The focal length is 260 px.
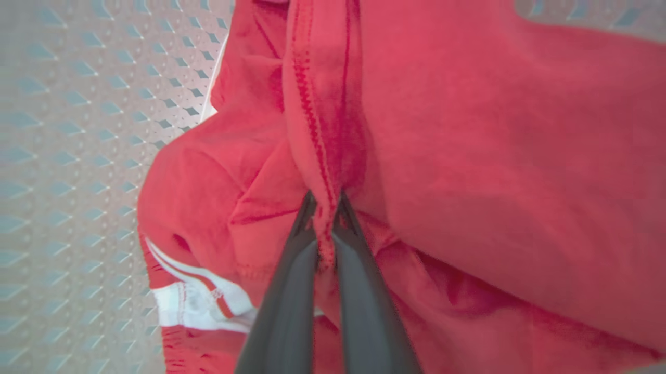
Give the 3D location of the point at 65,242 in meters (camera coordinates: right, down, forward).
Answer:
(-0.124, 0.030, 0.111)

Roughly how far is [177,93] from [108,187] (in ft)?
0.221

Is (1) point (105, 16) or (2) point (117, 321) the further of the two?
(2) point (117, 321)

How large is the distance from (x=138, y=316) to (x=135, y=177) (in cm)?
8.2

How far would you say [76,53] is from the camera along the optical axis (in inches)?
4.03

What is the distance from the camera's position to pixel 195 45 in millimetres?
155

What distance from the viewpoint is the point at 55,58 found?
96mm

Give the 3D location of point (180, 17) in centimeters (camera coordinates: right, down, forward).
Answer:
(-8.8, -9.2, 14.0)

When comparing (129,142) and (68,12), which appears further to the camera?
(129,142)

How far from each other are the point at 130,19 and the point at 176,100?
0.158 feet

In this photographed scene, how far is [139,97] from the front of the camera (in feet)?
0.447

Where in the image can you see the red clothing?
(468, 155)

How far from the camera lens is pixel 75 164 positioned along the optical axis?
11.2 cm

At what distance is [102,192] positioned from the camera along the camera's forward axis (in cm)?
12.6

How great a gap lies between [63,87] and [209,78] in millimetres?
81

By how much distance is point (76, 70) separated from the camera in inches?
4.10

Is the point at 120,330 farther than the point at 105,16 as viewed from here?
Yes

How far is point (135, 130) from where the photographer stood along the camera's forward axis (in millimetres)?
137
